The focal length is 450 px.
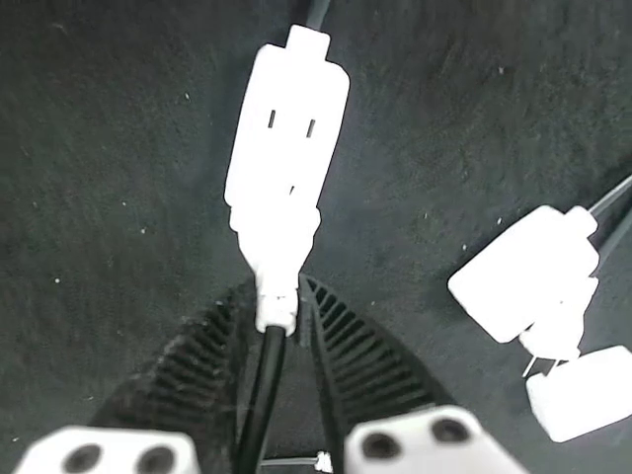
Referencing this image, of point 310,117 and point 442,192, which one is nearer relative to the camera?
point 310,117

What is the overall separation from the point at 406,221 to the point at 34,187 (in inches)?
5.21

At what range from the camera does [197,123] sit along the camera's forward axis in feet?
0.49

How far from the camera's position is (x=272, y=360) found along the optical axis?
11.7 centimetres

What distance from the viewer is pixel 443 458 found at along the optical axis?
71 millimetres

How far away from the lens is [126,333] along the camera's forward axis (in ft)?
0.61

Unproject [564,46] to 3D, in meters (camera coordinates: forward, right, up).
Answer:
(0.148, 0.083, 0.060)

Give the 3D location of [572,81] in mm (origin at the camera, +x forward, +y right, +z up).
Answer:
(153, 89, 51)

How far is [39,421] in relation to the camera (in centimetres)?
20.1

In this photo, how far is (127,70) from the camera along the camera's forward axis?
13.8 centimetres

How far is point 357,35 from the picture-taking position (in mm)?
140

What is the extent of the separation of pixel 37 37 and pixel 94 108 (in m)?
0.02

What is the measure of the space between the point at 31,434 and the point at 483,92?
0.24m

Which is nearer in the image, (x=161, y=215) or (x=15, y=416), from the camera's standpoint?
(x=161, y=215)

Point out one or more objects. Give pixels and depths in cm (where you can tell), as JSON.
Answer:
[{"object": "two-slot socket", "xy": [287, 127], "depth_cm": 13.6}, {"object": "small white plug", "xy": [278, 252]}]

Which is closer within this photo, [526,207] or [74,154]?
[74,154]

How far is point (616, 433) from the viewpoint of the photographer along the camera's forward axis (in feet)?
0.83

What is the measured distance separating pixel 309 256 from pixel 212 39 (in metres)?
0.08
